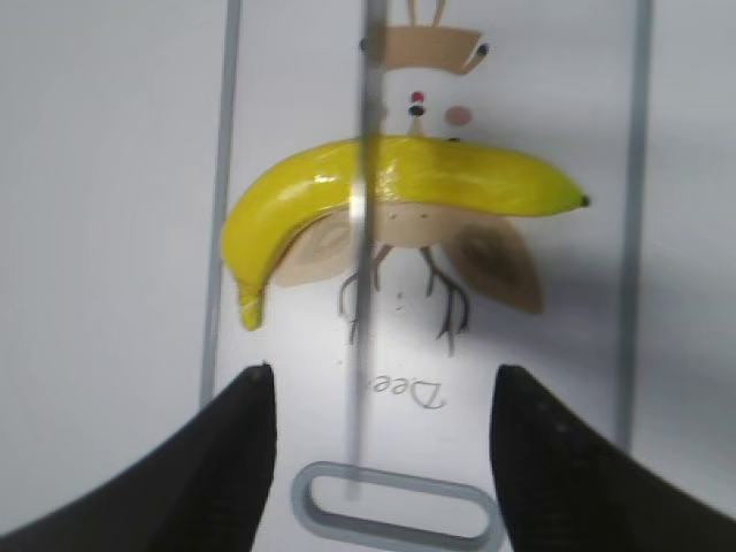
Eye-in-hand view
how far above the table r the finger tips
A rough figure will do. The tips are 178 mm up.
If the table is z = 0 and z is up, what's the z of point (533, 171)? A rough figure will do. Its height is 25 mm.
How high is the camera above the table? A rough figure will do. It's 296 mm up.
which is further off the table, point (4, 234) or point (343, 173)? Point (343, 173) is higher.
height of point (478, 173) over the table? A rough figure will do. Its height is 30 mm.
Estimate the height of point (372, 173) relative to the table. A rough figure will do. Its height is 33 mm.
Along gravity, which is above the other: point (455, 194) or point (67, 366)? It's point (455, 194).
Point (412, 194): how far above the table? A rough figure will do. Its height is 33 mm.
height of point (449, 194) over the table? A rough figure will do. Its height is 32 mm.
